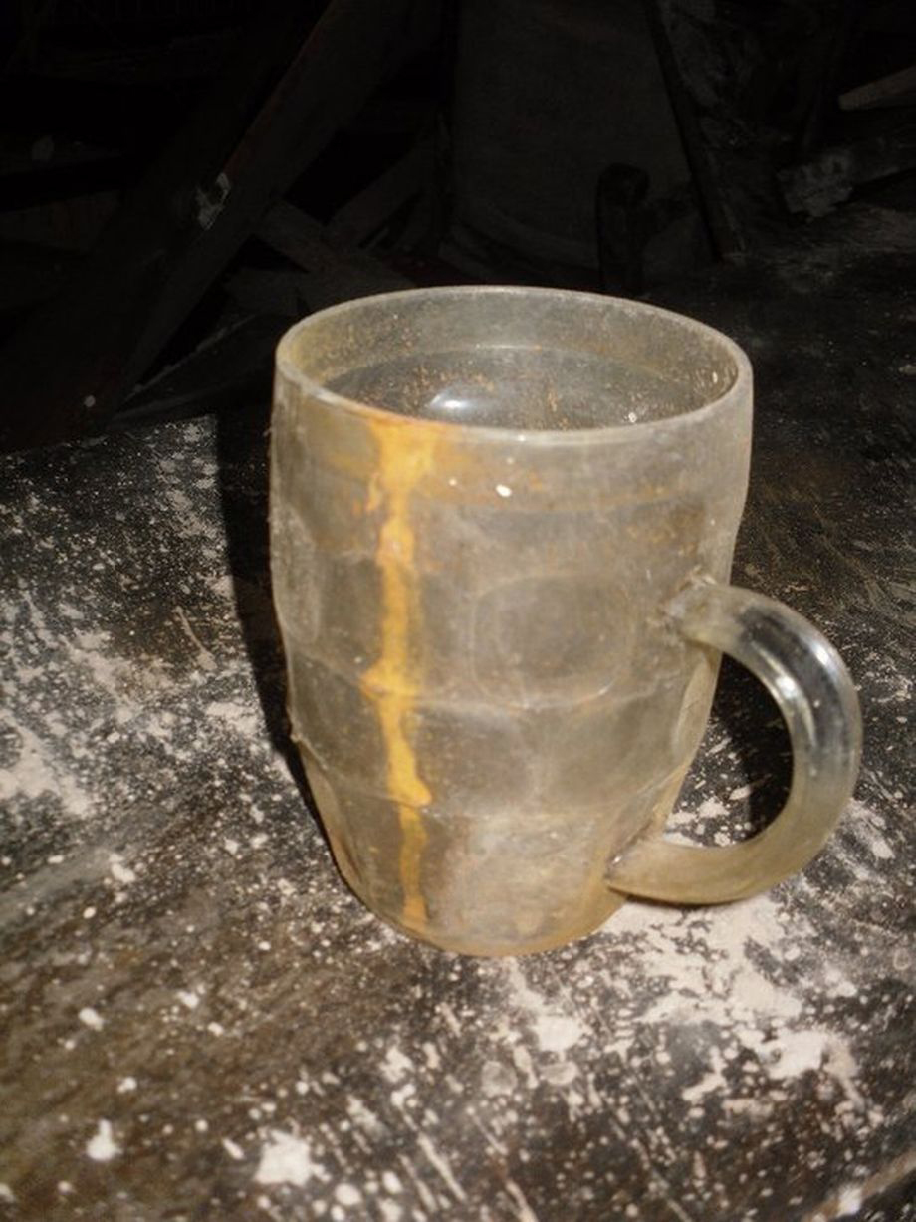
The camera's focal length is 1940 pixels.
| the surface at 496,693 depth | 37.4 cm |
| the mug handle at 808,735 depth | 37.2 cm |
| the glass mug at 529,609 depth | 36.7 cm |
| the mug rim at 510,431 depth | 35.9 cm |
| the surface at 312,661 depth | 39.5 cm |
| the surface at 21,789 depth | 46.4 cm |
